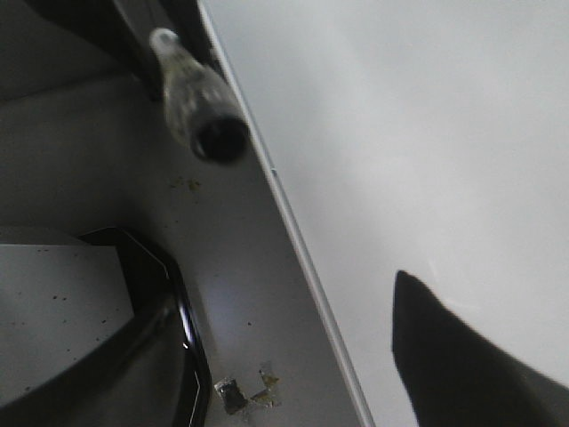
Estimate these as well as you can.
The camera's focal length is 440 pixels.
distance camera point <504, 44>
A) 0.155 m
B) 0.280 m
B

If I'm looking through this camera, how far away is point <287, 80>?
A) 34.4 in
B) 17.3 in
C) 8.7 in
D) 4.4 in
B

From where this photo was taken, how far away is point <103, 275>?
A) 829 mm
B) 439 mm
A

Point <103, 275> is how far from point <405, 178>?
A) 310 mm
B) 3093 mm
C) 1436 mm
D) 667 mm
D

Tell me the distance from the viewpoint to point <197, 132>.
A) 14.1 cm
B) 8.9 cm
A

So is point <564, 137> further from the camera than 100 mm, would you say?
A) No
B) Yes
B

